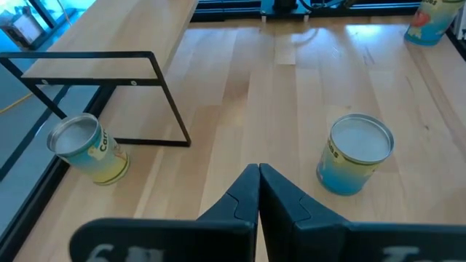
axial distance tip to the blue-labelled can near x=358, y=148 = 145 mm
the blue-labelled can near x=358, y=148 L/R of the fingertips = right
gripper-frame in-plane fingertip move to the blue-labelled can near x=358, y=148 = right by 128 mm / down by 51 mm
